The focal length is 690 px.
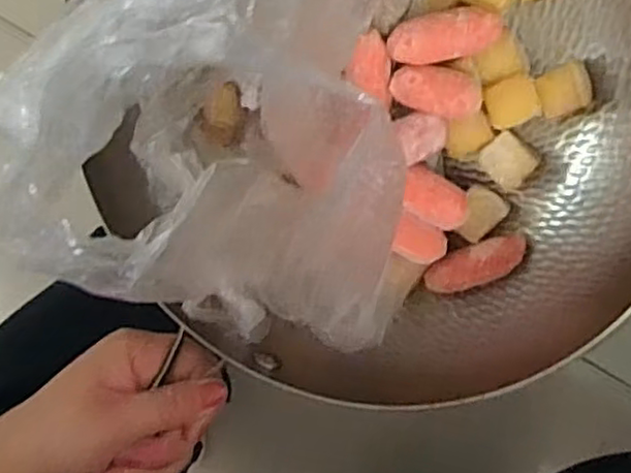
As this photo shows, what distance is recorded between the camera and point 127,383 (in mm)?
303

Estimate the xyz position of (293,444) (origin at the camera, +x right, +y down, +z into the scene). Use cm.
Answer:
(-2.5, 23.9, 77.9)

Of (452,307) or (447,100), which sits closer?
(447,100)

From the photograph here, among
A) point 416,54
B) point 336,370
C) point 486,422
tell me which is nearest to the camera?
point 416,54

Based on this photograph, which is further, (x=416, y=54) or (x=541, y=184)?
(x=541, y=184)

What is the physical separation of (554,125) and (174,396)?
0.214m

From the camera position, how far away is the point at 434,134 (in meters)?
0.300

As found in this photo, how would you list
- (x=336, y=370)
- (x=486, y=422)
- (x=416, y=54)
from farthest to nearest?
(x=486, y=422), (x=336, y=370), (x=416, y=54)

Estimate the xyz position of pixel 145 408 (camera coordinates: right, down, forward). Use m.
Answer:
(-0.074, 0.075, 0.297)

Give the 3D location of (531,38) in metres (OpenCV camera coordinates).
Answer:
(0.101, -0.092, 0.323)

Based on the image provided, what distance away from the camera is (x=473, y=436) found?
778 millimetres

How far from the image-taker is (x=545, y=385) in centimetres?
76.4

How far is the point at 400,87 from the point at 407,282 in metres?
0.089

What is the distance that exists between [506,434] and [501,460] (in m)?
0.031

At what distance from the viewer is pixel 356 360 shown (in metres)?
0.322

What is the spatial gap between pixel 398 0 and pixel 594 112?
0.338ft

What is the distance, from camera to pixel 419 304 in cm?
34.8

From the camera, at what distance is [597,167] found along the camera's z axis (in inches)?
12.25

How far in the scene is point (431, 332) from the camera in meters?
0.333

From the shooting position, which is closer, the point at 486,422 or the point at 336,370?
the point at 336,370

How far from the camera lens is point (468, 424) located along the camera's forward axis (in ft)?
2.557

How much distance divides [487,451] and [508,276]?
20.31 inches

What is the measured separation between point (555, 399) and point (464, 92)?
573mm
